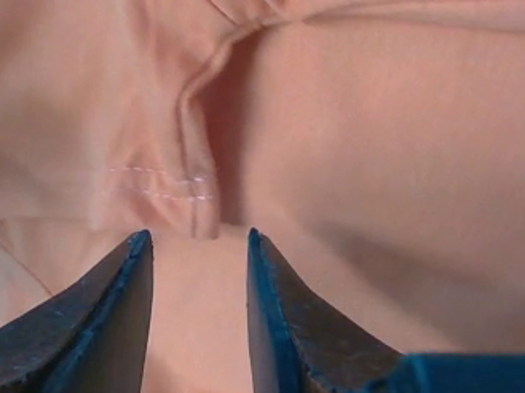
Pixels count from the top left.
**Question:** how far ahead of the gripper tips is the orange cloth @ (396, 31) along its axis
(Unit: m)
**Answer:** Estimated 0.027 metres.

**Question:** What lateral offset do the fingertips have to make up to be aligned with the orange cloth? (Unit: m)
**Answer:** Around 0.042 metres right.

